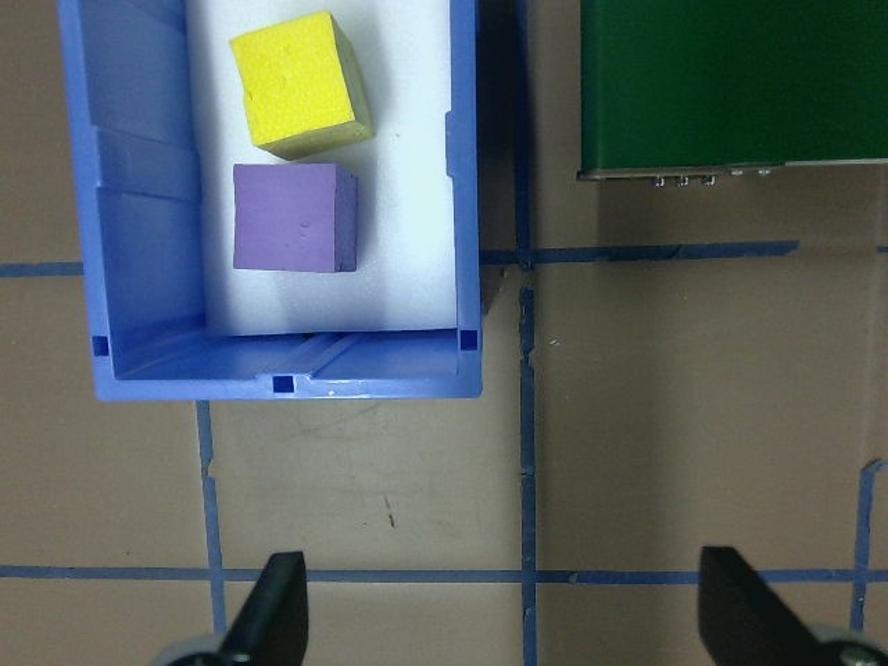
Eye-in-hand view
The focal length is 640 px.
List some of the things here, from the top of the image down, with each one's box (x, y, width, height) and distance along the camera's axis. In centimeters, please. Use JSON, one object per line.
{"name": "blue plastic bin", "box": [58, 0, 423, 400], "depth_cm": 34.7}
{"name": "green metal box", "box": [581, 0, 307, 178], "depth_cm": 35.5}
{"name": "yellow foam cube", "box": [230, 11, 143, 149], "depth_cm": 34.5}
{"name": "purple foam cube", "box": [234, 164, 124, 109], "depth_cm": 35.7}

